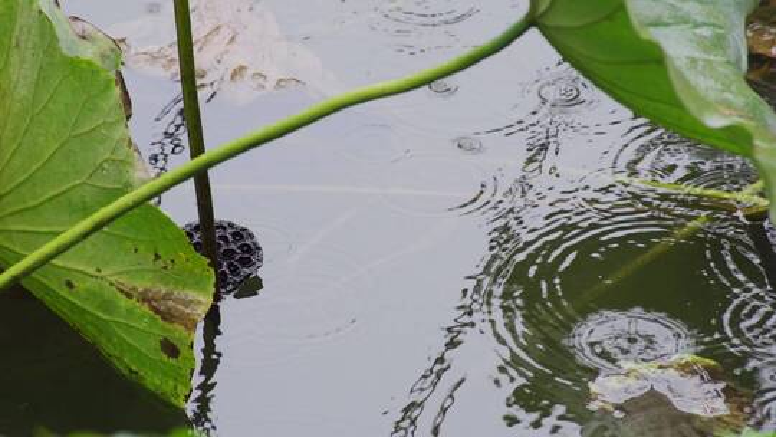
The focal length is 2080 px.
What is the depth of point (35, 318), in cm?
244.2
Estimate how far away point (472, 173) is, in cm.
270.2
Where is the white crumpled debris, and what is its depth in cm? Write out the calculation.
Location: (666, 383)
Edge pixels: (589, 384), (723, 387)
Size in the image = sqrt((723 - 589)^2 + (387 - 384)^2) = 134 px
Real size: about 15.0 cm
Distance = focal length * real size / size in the image = 2080 * 15.0 / 134 = 232.8 cm
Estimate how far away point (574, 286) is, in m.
2.486
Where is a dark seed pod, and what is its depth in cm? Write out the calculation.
Location: (230, 252)
Edge pixels: (194, 222), (255, 275)
Size in the image = sqrt((255 - 194)^2 + (275 - 222)^2) = 81 px
Real size: about 9.8 cm
Distance = focal length * real size / size in the image = 2080 * 9.8 / 81 = 251.7 cm
